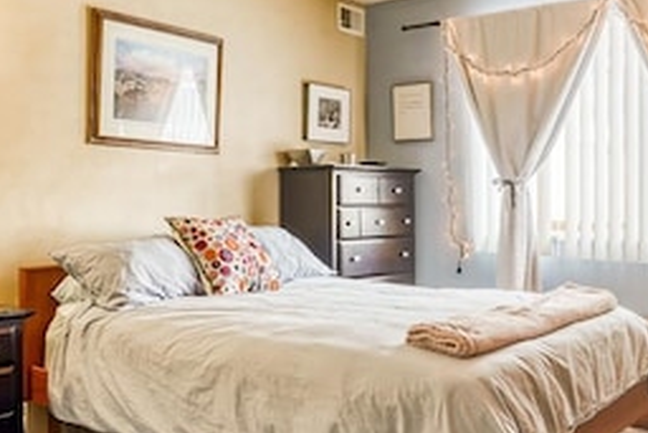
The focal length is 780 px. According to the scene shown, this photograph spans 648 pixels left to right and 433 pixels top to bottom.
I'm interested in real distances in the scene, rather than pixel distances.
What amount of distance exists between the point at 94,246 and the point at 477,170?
2.78 metres

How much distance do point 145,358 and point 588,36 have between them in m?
3.28

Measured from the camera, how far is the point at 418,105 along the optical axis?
553cm

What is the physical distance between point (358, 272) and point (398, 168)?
84 centimetres

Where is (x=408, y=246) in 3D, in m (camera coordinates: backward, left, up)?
(-5.38, -0.57, -0.21)

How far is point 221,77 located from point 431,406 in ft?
9.80

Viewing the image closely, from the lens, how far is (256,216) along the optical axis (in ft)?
16.3

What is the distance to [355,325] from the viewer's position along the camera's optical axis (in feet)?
9.29

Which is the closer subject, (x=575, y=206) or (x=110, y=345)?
(x=110, y=345)

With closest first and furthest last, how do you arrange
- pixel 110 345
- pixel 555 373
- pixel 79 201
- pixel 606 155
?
1. pixel 555 373
2. pixel 110 345
3. pixel 79 201
4. pixel 606 155

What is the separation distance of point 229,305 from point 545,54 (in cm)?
270

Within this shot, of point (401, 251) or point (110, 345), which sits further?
point (401, 251)

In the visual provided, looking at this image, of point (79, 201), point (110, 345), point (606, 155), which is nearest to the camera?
point (110, 345)

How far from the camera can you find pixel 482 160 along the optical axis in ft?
17.4

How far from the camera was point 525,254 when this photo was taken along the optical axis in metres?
4.91

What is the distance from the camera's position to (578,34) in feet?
15.5

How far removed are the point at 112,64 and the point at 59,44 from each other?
1.00 ft

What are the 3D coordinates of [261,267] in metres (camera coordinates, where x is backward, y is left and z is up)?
(-3.94, 0.32, -0.26)

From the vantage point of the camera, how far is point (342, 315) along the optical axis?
10.1 feet

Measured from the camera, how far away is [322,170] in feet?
15.7

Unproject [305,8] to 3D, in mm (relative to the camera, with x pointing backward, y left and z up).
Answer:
(-5306, 137, 1407)

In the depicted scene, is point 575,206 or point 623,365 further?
point 575,206

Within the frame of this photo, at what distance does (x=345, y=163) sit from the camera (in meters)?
5.11
